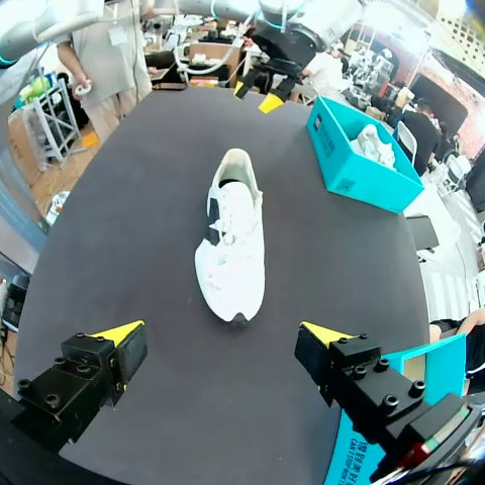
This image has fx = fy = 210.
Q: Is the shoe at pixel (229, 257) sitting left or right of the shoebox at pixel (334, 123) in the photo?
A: left
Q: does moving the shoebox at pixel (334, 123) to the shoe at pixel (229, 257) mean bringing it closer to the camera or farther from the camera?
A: closer
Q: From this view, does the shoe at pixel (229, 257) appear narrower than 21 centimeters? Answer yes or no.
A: Yes.
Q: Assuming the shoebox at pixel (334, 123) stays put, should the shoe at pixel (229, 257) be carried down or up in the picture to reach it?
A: up
